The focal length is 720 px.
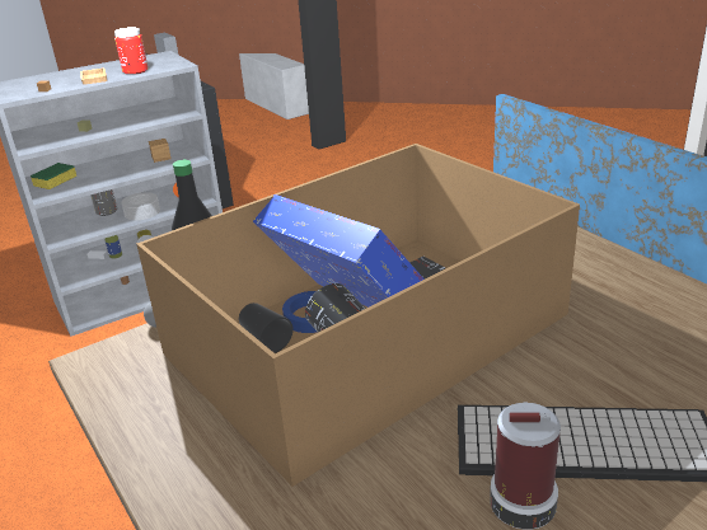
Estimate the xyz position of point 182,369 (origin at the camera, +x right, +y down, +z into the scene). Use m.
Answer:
(-0.283, 0.173, 1.197)

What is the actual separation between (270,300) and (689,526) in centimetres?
78.9

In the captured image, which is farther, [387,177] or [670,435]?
[387,177]

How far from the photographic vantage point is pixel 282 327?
4.116 feet

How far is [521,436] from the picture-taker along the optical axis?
83.3cm

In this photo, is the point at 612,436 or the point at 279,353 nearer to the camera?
the point at 279,353

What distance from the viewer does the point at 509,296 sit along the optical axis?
1.14 metres

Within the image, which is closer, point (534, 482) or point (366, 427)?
point (534, 482)

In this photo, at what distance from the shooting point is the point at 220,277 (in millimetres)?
1265

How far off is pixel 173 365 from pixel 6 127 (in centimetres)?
116.6

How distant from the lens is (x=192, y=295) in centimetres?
102.1

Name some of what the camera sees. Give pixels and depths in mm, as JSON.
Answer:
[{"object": "keyboard", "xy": [608, 444], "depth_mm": 986}, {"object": "can", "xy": [527, 456], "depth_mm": 835}, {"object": "cup", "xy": [272, 333], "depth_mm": 1265}, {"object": "plug", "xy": [529, 417], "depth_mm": 846}]

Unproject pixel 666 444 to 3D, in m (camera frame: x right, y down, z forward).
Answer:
(0.432, 0.247, 0.978)

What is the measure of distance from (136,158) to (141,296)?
48.3 centimetres

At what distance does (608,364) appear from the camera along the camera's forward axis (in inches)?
45.63

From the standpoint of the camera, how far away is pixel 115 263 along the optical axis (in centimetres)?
244.0

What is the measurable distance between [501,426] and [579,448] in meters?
0.20

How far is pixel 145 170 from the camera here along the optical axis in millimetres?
2325
